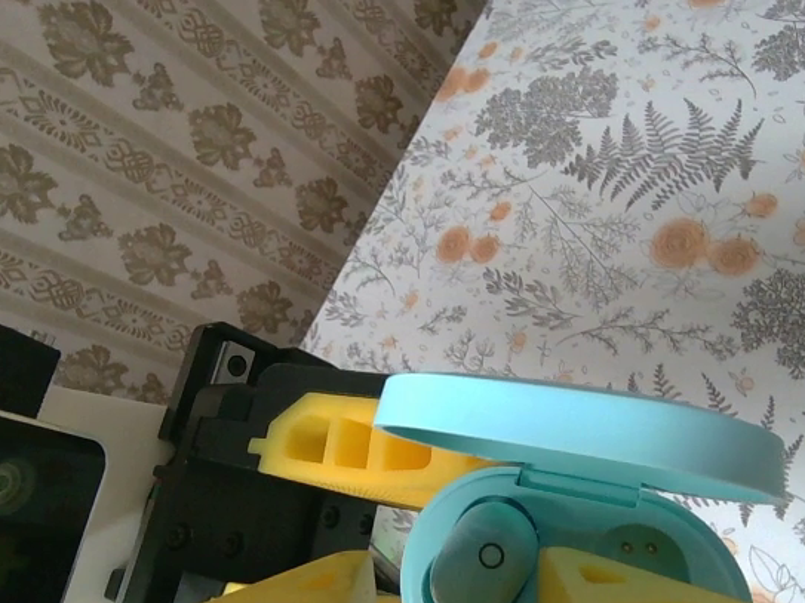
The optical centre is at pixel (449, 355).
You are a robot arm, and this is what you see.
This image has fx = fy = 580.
**Question:** I'm trying to figure out where the earbud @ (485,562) is compared to the tips of the gripper fingers. Can you give me x, y, z in m? The axes follow the camera: x right, y down, z forward.
**Answer:** (0.005, -0.001, 0.004)

**Question:** If the gripper's fingertips are the origin and the axes are the camera's (x right, y down, z forward), what are the lid's coordinates in m?
**Answer:** (0.023, -0.024, -0.016)

